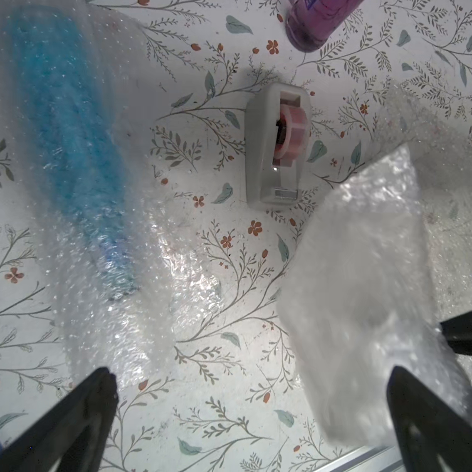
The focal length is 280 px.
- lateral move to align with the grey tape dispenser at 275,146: 3 centimeters to the right
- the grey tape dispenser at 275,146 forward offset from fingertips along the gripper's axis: 22 centimeters
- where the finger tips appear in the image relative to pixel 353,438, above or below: above
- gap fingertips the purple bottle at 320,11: 33 centimeters
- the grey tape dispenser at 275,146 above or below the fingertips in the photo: above
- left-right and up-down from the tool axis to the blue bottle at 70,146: 13 centimeters to the left, then 4 centimeters up
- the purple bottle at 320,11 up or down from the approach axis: up
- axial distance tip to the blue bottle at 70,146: 14 centimeters
